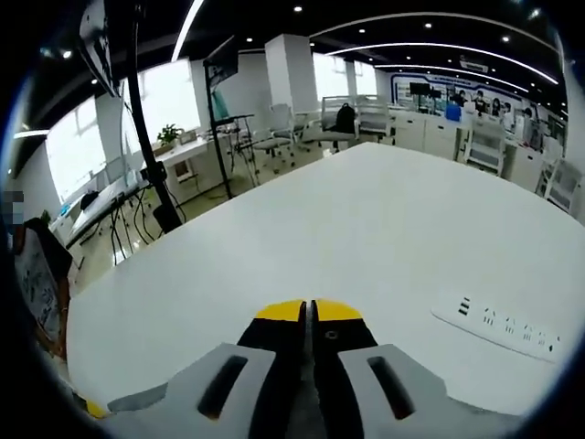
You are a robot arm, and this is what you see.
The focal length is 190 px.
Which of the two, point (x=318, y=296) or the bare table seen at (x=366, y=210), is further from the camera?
Looks like the bare table seen at (x=366, y=210).

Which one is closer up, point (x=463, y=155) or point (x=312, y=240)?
The nearer one is point (x=312, y=240).

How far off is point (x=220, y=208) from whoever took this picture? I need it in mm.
It's about 422mm away.

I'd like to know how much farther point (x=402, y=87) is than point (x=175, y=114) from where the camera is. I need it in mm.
Estimated 2288mm.

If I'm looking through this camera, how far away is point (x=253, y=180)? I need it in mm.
Roughly 2500mm.

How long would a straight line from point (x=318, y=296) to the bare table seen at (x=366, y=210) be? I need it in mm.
roughly 194mm

